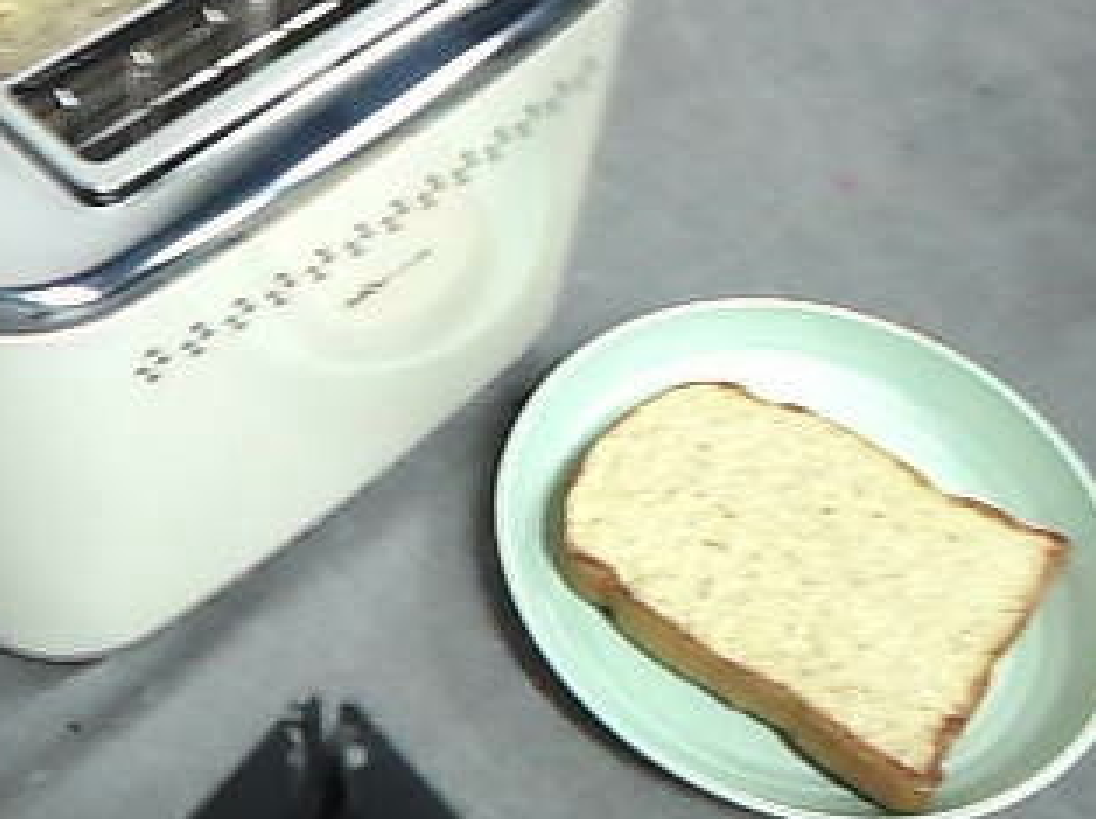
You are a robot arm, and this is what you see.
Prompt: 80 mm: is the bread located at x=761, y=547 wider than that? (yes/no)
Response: yes

